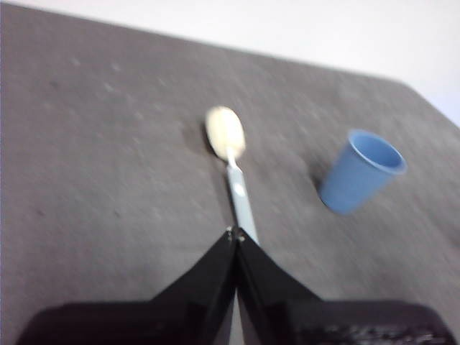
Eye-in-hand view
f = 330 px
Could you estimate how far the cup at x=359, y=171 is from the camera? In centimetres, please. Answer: approx. 43 cm
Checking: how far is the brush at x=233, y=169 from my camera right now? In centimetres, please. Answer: approx. 45 cm
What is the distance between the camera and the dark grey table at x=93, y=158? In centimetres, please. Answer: approx. 41 cm
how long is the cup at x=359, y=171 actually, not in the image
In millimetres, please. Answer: approx. 124 mm
